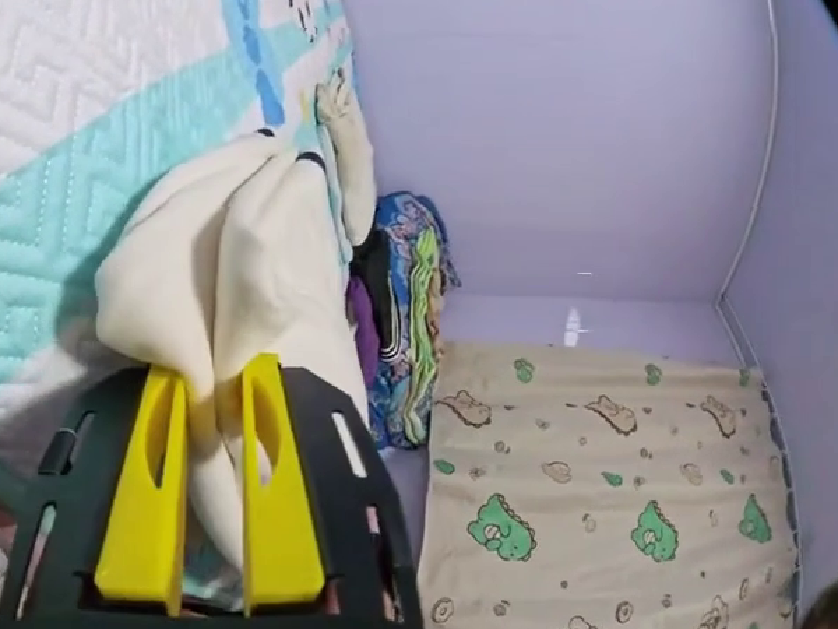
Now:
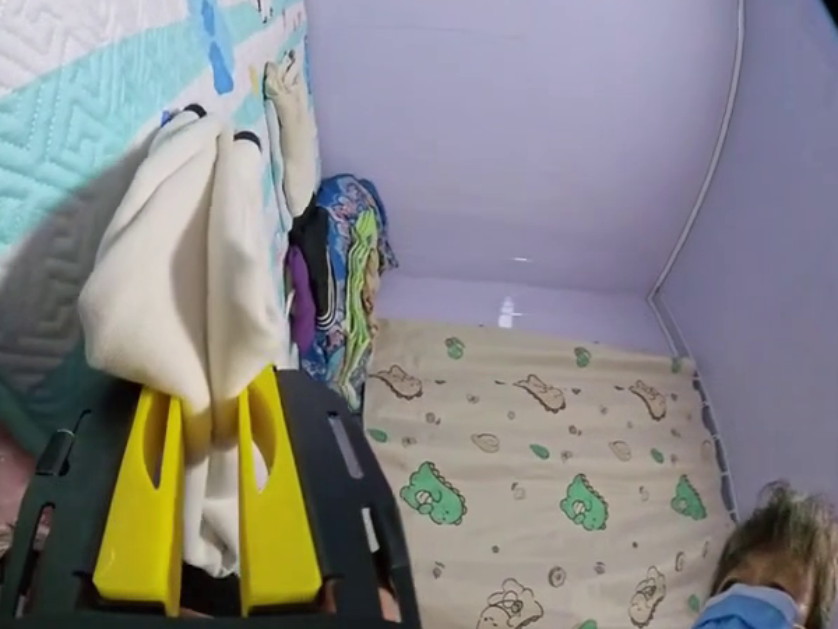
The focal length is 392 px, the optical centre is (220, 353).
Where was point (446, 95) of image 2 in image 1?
[499, 103]
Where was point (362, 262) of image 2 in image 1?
[424, 284]
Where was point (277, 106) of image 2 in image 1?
[331, 132]
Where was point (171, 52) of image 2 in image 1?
[212, 90]
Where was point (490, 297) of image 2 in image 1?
[556, 312]
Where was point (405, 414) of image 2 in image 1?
[474, 443]
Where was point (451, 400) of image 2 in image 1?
[521, 427]
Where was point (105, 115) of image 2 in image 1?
[134, 183]
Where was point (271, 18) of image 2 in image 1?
[317, 37]
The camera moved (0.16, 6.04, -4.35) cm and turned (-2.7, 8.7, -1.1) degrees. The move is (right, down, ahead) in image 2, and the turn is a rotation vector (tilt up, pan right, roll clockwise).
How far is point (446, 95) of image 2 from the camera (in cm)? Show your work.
Same point in image 1: (499, 103)
Lens distortion: too large to triangulate
Estimated depth ≈ 156.0 cm
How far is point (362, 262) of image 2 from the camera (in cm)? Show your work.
Same point in image 1: (424, 284)
Lens distortion: too large to triangulate
Estimated depth ≈ 178.6 cm
